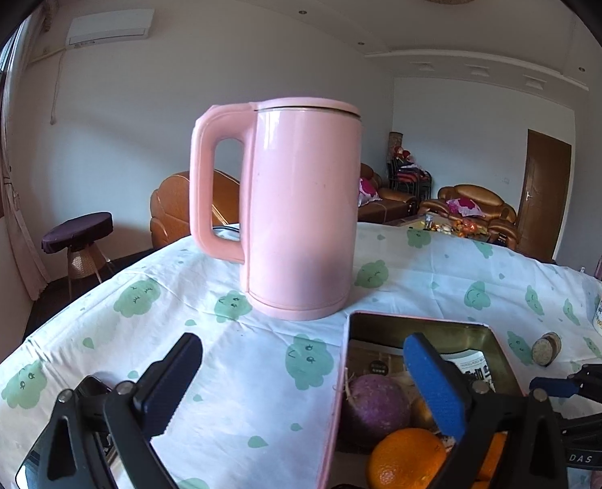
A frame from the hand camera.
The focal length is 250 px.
What distance is there between the purple fruit located at <374, 405> and the pink kettle located at <301, 207>? Measure in metres. Just the number. 0.2
Check which of the pink kettle located at <301, 207> and the purple fruit located at <374, 405> is farther from the camera. pink kettle
Can you tell how far the point at <106, 171> is from the camera? Measure in metres. Just the number. 1.5
Could you check which is nearer to the camera, the point at <296, 367> or the point at <460, 90>? point at <296, 367>
